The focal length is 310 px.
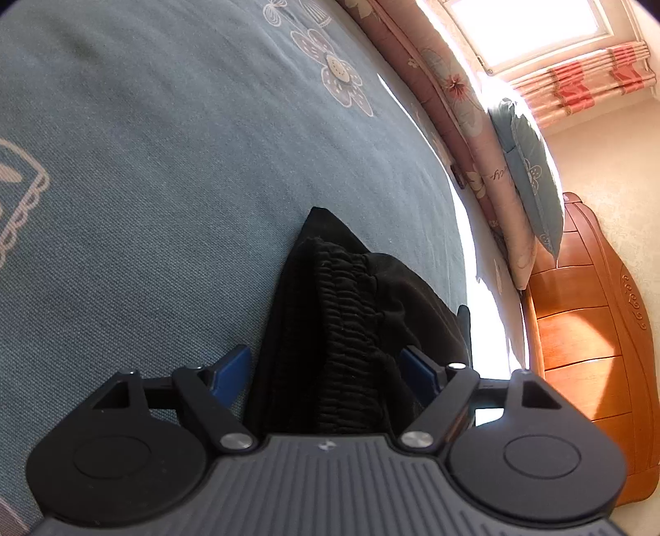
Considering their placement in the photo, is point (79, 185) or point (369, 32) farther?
point (369, 32)

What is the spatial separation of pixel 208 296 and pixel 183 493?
4.67 inches

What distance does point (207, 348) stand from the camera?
142 millimetres

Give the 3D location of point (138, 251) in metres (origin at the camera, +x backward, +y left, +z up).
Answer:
(-0.126, 0.089, 0.013)

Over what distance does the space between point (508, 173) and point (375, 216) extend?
869 millimetres

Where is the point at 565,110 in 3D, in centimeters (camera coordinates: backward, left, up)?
(-164.3, -192.9, 136.3)

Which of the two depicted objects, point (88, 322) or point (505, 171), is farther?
point (505, 171)

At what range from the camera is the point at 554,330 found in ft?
3.571

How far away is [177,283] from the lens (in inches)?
5.48

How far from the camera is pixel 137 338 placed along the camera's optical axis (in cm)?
11.6

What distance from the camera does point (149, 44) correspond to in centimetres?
14.3

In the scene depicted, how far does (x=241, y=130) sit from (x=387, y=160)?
0.252 meters

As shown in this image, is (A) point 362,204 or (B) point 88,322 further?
(A) point 362,204

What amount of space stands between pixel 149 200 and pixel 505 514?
0.179m

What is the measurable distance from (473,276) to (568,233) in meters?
1.316

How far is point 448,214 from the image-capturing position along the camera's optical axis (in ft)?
1.886

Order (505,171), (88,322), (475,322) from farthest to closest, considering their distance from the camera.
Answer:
(505,171) → (475,322) → (88,322)

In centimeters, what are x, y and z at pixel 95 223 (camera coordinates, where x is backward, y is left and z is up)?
(-11.0, 10.6, 2.5)

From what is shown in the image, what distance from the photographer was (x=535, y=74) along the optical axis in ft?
5.092

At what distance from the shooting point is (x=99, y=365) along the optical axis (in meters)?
0.099

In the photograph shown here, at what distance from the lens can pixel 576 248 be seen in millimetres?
1255

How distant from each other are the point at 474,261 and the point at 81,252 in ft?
2.324

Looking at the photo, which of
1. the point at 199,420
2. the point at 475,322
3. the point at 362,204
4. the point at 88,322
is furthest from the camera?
the point at 475,322
